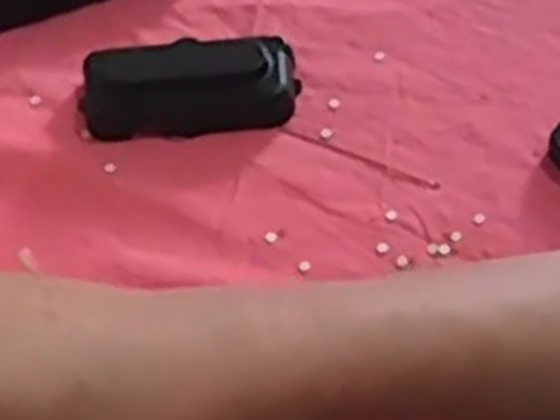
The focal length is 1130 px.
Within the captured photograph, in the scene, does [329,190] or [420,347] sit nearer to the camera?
[420,347]

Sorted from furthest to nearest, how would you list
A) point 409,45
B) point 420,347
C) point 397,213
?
point 409,45 → point 397,213 → point 420,347

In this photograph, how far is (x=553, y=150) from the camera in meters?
0.553

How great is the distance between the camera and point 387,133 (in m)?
0.575

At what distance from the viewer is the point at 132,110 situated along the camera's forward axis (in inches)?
23.06

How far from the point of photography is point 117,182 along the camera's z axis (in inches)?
22.26

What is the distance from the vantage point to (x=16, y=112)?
1.958ft

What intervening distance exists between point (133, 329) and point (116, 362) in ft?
0.038

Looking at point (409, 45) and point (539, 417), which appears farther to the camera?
point (409, 45)

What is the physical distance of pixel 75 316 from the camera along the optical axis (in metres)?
0.280

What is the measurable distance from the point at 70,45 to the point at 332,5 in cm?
14.3

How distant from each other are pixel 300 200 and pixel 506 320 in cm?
22.6

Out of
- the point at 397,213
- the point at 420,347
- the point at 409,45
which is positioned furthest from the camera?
the point at 409,45

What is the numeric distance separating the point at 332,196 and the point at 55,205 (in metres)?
0.135

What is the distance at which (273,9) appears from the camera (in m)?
0.627

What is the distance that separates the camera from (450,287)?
0.337 meters

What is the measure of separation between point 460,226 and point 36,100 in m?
0.231

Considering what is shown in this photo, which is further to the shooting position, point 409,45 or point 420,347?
point 409,45

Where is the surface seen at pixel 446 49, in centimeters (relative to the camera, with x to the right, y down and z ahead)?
(8.9, -8.6, 60.5)

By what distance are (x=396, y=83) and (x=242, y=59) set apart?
0.082m

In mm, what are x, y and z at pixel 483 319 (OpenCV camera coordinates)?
(61, 33, 335)

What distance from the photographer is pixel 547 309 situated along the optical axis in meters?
0.351

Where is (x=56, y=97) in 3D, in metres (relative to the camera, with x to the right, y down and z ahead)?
(-0.115, -0.058, 0.603)
